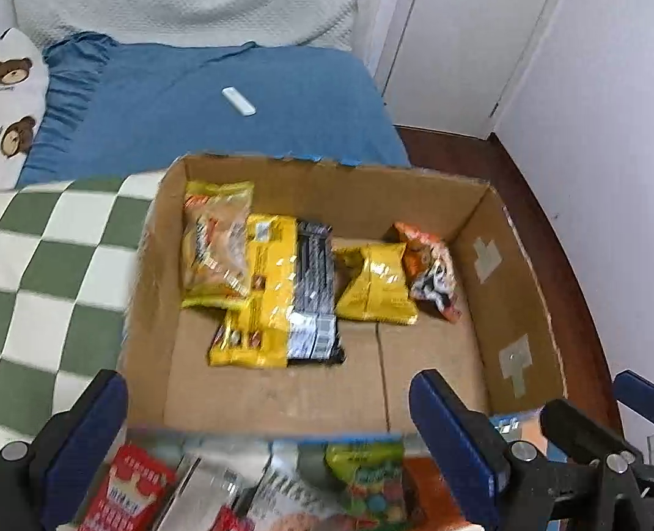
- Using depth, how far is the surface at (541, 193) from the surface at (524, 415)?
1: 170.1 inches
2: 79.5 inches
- 2
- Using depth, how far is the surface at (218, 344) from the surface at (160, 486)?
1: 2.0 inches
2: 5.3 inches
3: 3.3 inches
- 2
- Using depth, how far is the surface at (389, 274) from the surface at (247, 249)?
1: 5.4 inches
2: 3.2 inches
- 1
